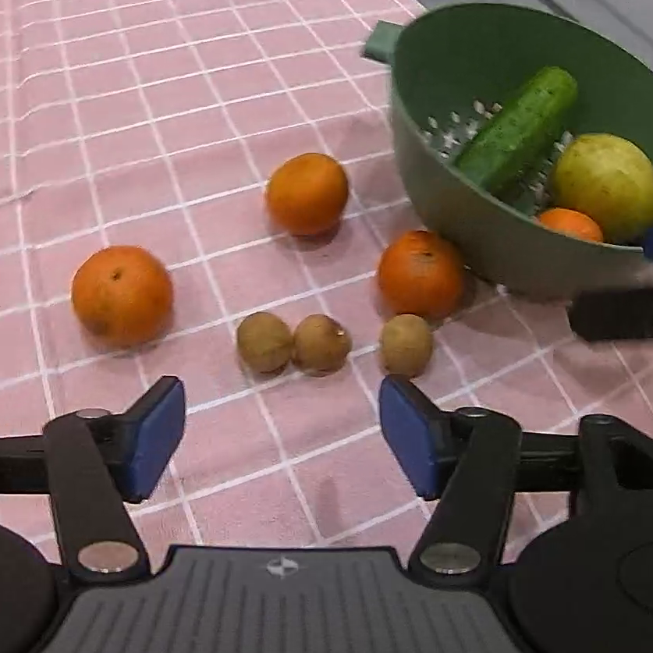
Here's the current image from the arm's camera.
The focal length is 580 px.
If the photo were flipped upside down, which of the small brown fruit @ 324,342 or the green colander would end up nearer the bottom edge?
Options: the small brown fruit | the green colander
the green colander
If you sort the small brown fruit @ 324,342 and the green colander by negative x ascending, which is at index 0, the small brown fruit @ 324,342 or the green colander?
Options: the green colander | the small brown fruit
the green colander
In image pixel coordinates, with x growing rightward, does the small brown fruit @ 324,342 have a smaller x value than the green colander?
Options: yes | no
yes
